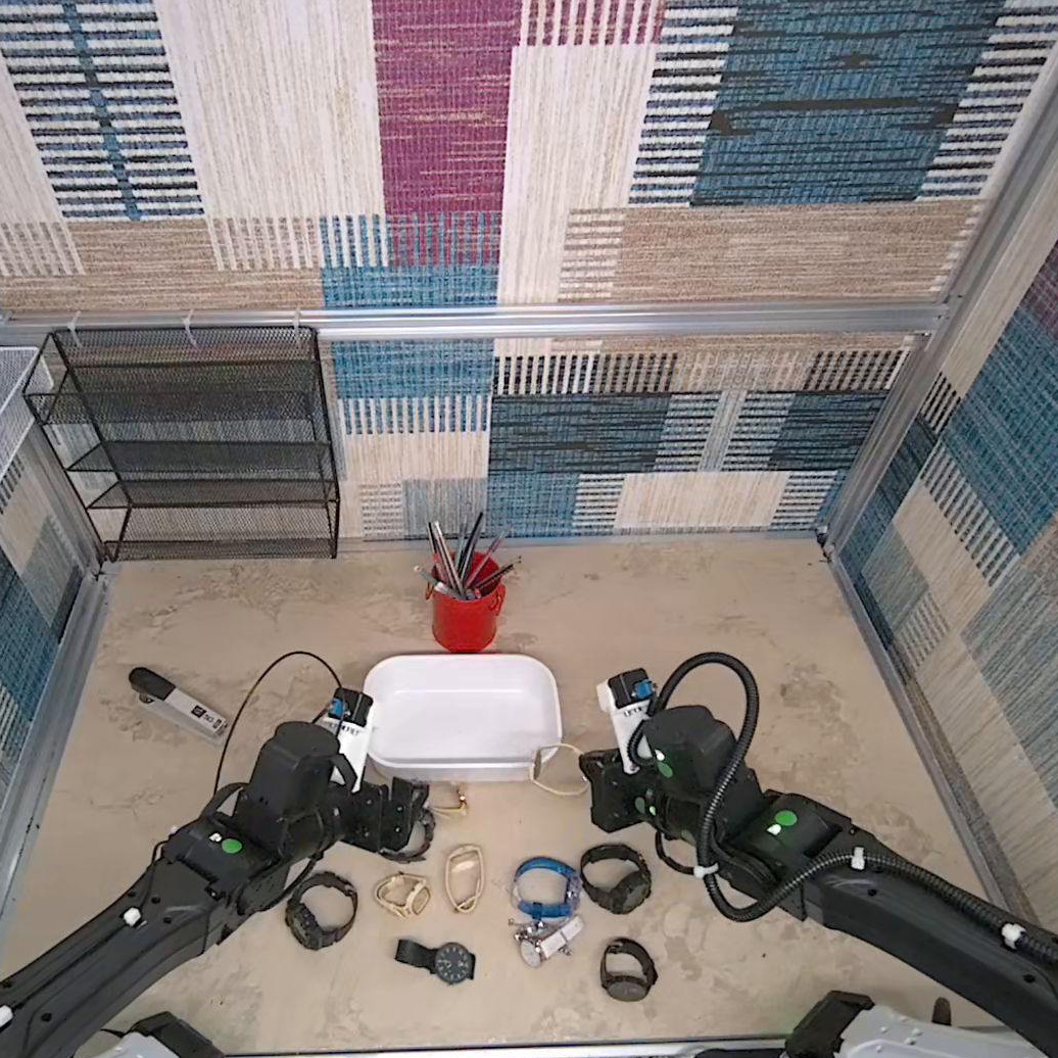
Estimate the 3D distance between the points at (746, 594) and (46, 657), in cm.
104.4
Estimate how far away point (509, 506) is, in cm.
122.4
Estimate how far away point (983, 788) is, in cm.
95.2
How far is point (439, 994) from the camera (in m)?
0.821
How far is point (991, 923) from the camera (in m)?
0.487
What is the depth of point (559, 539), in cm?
127.2
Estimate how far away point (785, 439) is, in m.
1.138
